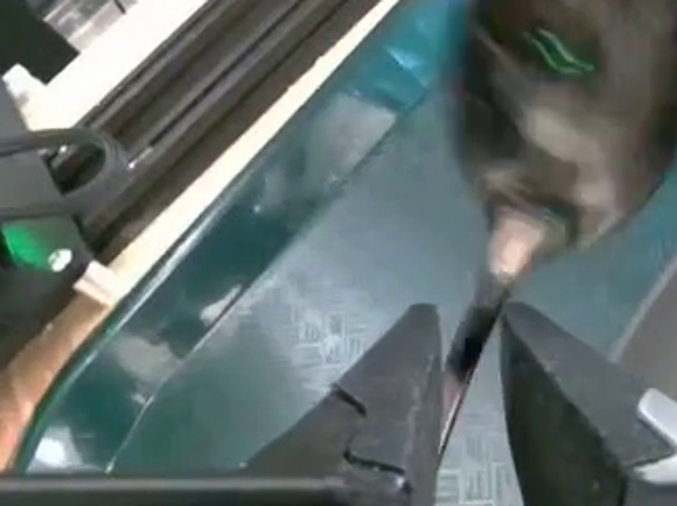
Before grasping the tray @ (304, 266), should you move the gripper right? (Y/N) N.
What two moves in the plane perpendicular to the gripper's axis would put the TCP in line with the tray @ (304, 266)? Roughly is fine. Left 4 cm and down 3 cm.
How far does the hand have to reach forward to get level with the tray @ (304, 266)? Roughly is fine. Roughly 8 cm.
